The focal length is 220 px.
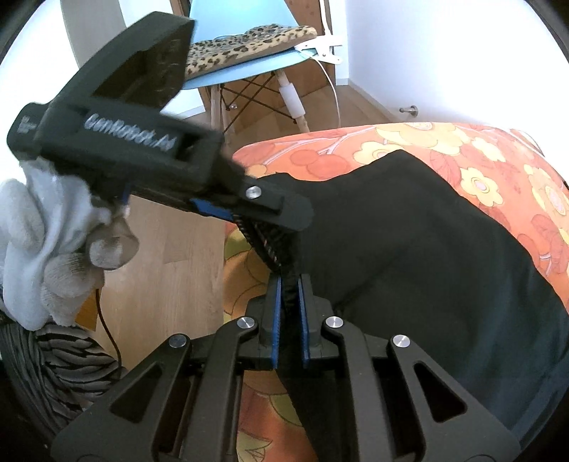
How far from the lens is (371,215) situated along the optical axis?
0.493ft

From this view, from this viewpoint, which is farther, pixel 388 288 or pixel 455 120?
pixel 455 120

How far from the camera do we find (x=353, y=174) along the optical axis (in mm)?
185

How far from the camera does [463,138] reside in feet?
0.71

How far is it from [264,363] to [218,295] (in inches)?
22.63

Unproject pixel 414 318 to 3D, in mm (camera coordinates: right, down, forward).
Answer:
(72, 51, 100)

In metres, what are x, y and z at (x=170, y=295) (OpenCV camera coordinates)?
(-0.369, 0.217, 0.598)

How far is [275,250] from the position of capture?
106 mm

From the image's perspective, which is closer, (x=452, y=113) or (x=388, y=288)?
(x=388, y=288)

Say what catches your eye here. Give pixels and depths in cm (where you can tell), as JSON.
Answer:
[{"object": "leopard cushion", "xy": [248, 42], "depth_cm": 36.6}, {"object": "pants", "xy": [408, 231], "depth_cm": 13.8}, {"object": "striped waistband", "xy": [274, 245]}, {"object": "blue chair", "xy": [248, 67], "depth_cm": 38.7}, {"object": "mattress cover", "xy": [498, 160]}]

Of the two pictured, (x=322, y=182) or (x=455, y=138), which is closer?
(x=322, y=182)

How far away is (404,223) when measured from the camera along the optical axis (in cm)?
14.3

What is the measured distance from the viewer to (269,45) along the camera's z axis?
1.157 ft

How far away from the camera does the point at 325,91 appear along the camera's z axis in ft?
4.16

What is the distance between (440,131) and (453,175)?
4.22 inches

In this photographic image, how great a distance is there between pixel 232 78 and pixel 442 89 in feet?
2.19

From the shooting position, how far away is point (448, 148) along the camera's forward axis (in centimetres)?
20.4

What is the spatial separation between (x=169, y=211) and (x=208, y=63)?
2.045ft
